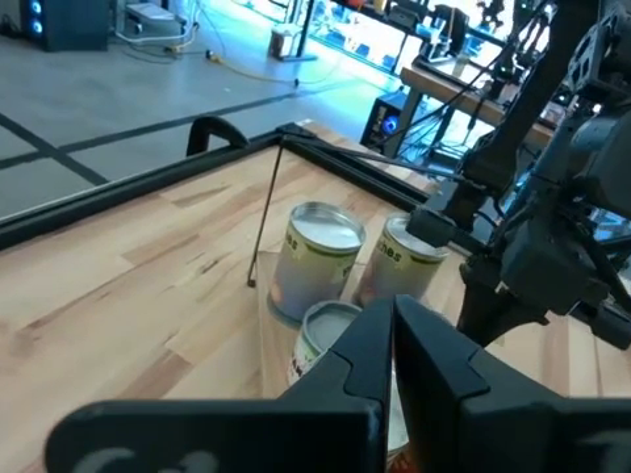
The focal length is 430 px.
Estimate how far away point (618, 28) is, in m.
0.274
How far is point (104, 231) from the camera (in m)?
0.473
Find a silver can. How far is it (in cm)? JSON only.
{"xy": [325, 234], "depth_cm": 35.6}
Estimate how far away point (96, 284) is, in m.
0.414
